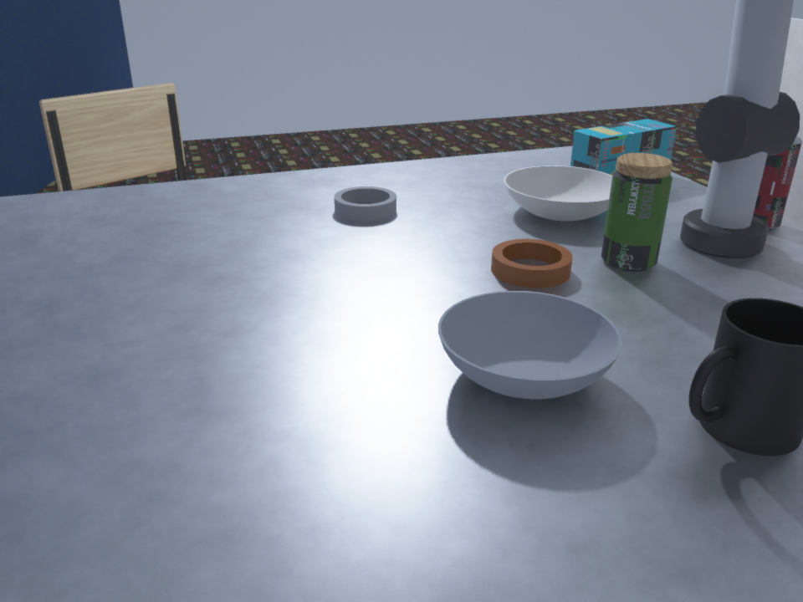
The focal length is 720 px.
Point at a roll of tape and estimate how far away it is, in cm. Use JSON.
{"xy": [531, 273], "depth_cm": 87.4}
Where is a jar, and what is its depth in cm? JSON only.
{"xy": [636, 211], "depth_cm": 88.5}
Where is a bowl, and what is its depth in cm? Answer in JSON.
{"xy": [529, 343], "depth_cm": 74.9}
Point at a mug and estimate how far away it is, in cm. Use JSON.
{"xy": [754, 378], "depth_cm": 57.4}
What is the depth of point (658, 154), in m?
1.251
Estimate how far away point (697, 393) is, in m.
0.580
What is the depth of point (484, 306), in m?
0.756
